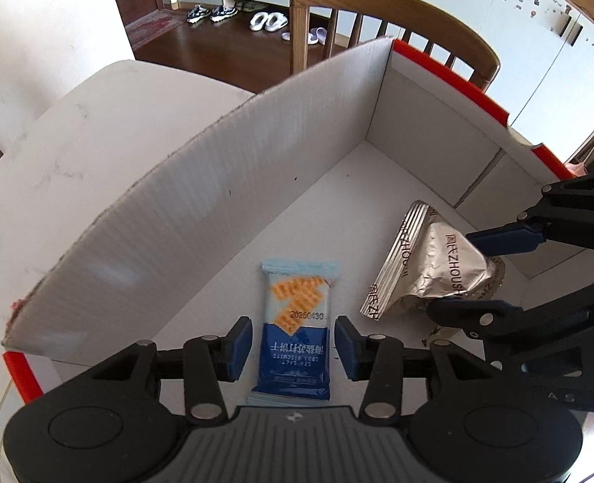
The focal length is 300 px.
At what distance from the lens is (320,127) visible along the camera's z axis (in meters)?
0.177

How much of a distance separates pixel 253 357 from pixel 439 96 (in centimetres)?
20.7

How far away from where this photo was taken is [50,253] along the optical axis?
0.646 feet

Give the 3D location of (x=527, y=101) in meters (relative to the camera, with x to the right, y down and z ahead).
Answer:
(1.245, -0.772, 1.100)

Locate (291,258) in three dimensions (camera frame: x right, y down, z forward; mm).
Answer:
(-4, 12, 202)

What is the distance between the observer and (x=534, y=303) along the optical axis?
0.573ft

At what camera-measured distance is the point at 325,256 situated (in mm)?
205

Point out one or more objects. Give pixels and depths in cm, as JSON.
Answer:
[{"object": "white table", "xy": [59, 146], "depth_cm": 24.9}, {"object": "white cardboard box", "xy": [217, 186], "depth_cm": 13.7}, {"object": "foil packet", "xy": [435, 250], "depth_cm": 16.7}]

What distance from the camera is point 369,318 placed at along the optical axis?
7.37 inches

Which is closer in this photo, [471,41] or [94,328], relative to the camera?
[94,328]

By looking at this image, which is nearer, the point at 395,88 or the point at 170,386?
the point at 170,386

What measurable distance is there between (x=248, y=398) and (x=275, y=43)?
80.85 inches

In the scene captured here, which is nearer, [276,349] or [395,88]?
[276,349]

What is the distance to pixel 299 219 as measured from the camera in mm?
215

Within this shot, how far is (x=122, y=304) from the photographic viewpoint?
12.6cm

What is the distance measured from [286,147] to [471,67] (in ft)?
1.685

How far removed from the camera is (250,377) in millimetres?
166

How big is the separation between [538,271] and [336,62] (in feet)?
0.726
